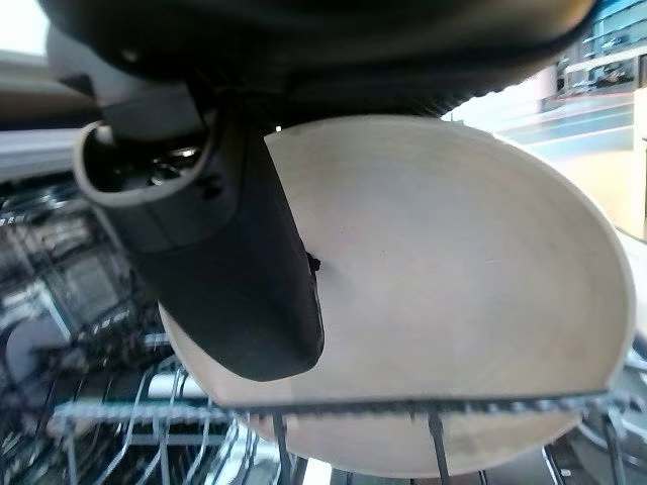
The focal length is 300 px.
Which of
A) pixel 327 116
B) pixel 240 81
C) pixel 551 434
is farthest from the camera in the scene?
pixel 551 434

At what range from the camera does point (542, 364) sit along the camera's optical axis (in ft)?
0.401

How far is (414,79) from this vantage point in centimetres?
6.3

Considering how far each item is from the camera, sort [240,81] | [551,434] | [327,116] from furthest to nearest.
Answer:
[551,434] → [327,116] → [240,81]

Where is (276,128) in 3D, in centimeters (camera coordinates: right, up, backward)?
(-1.3, 3.6, -8.8)

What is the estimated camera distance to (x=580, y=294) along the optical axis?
10.8cm

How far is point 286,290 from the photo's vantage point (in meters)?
0.080

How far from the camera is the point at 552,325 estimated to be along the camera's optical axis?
0.391 ft

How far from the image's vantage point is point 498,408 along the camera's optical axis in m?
0.122

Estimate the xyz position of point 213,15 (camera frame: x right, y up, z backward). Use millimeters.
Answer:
(-15, 32, -41)

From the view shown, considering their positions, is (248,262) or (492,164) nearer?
(248,262)

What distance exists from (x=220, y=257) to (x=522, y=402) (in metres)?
0.125

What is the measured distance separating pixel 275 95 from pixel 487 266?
0.105 m

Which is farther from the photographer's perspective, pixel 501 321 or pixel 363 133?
pixel 501 321

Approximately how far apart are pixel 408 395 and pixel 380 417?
0.72 inches

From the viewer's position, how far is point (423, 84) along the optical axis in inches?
2.59

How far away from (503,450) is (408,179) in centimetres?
12.2

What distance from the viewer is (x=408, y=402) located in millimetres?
143

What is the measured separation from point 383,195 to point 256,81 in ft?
0.239

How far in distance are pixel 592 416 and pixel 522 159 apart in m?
0.097

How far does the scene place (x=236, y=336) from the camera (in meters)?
0.083

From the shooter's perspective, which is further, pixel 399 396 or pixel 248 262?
pixel 399 396

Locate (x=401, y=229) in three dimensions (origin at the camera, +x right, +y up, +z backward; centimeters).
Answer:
(3.3, 0.9, -12.8)
